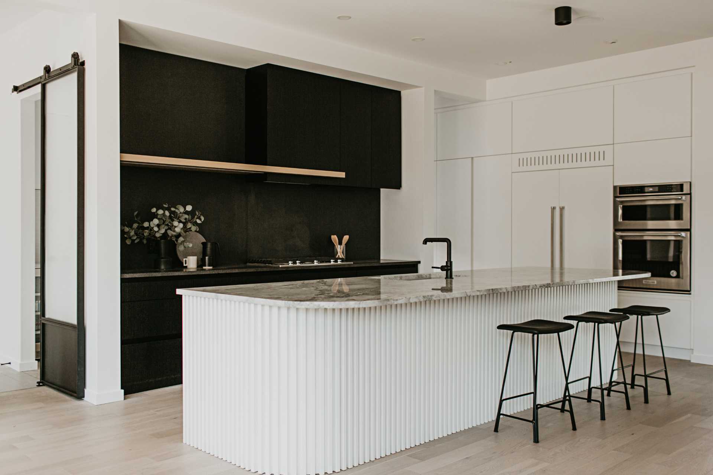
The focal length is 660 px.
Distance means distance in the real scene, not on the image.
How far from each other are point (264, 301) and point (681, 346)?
14.7 ft

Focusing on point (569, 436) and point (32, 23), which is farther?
point (32, 23)

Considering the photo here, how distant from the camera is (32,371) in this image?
17.6 feet

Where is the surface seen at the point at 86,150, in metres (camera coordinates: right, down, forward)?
(-1.82, -0.59, 4.43)

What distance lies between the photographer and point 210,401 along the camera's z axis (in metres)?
3.37

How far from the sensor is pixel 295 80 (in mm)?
5680

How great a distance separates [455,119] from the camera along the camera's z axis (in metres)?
7.48

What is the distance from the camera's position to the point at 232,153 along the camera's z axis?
5676 mm

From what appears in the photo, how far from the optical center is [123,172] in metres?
5.04

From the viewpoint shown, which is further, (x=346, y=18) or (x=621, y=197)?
(x=621, y=197)

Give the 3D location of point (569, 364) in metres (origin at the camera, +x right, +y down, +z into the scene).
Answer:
(1.35, 0.80, 4.16)

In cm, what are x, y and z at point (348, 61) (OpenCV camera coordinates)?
(-7, -158, 588)

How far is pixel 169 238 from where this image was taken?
17.0 ft

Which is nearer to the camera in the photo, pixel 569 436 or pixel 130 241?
pixel 569 436

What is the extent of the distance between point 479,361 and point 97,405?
2.48 meters

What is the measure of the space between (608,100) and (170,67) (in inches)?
158

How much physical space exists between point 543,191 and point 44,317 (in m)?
4.75

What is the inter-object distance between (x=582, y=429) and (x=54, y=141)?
4.05 m

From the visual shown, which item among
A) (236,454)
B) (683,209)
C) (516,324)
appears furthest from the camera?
(683,209)

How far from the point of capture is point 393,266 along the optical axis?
630 centimetres

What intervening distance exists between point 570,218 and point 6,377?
17.1 feet

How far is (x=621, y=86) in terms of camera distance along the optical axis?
243 inches

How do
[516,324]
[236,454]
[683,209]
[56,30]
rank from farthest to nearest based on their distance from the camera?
[683,209], [56,30], [516,324], [236,454]
